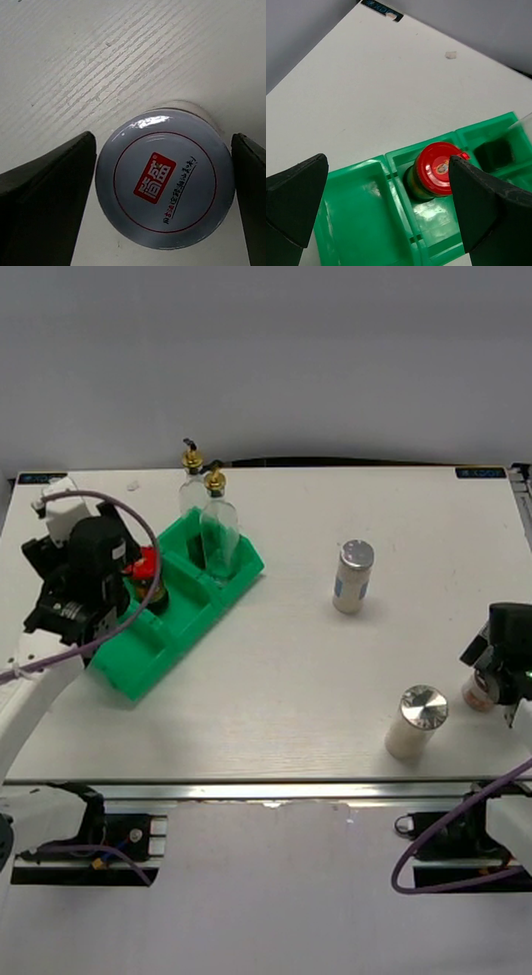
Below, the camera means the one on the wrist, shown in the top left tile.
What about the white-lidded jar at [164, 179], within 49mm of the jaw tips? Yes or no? Yes
